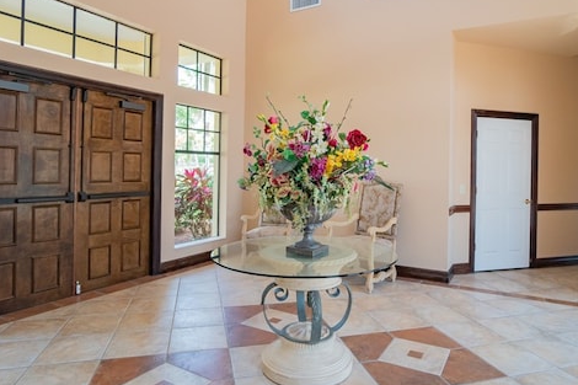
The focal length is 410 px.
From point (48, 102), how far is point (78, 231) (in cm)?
126

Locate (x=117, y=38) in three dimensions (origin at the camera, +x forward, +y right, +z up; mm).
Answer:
(4367, -1833, 1656)

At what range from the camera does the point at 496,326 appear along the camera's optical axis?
3.37 metres

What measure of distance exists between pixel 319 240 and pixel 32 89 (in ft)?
9.37

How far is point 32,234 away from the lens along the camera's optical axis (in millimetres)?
3803

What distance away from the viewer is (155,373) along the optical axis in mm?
2702

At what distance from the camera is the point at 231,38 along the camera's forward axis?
18.8 ft

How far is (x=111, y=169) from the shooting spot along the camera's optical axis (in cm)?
438

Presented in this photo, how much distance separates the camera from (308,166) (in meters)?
2.43

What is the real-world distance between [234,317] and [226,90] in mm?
3308

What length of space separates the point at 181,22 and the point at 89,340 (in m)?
3.63

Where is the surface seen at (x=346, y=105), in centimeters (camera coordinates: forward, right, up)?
(518, 75, 114)

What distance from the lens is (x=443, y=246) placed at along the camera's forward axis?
465 centimetres

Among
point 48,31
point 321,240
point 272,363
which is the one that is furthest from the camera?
point 48,31

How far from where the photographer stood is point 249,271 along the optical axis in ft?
7.95

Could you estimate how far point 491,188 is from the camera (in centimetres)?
512

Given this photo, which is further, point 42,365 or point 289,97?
point 289,97

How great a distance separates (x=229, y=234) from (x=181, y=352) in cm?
295

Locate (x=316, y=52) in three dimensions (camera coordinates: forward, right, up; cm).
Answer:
(536, 38, 190)

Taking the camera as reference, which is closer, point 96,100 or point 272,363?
point 272,363

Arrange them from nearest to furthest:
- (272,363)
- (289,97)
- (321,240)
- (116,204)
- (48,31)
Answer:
1. (272,363)
2. (321,240)
3. (48,31)
4. (116,204)
5. (289,97)

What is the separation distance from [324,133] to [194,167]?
3313 mm
